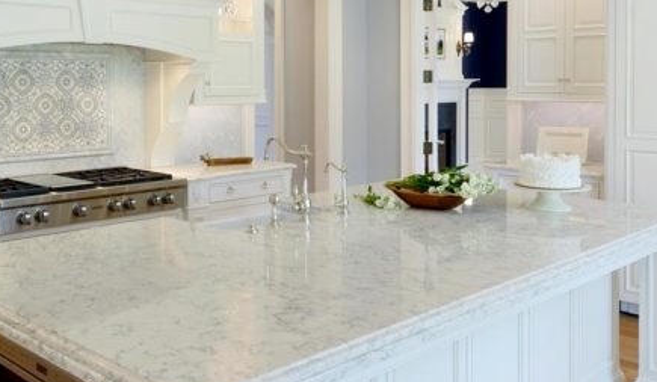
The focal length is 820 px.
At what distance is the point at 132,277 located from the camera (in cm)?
220

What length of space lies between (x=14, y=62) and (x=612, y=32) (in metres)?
3.47

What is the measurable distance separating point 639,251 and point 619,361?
1.48m

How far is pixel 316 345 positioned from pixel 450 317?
45 centimetres

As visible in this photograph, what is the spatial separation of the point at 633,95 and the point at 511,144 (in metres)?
1.35

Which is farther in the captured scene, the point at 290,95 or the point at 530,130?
the point at 290,95

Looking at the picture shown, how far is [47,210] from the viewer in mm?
4036

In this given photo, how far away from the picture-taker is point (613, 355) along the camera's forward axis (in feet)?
12.1

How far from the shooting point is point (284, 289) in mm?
2091

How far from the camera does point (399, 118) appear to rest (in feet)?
21.9

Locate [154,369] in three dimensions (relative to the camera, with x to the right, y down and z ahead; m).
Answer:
(-0.32, 0.33, 1.51)

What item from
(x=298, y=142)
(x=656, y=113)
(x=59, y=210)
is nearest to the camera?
(x=59, y=210)

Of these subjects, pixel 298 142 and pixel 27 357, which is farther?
pixel 298 142

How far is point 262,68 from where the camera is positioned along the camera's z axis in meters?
5.64

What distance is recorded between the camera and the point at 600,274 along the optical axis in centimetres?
265

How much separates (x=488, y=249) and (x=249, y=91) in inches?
127

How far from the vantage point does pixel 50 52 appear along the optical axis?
182 inches

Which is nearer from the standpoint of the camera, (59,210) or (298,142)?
(59,210)

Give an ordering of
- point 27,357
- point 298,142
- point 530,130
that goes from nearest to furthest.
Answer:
point 27,357
point 530,130
point 298,142

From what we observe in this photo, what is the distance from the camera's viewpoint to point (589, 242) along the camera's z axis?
2704 mm

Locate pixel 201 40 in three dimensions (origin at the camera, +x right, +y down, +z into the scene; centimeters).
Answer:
(-77, -91, 489)

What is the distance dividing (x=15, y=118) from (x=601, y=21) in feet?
12.0

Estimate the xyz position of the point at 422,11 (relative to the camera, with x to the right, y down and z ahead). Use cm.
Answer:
(74, -144, 660)
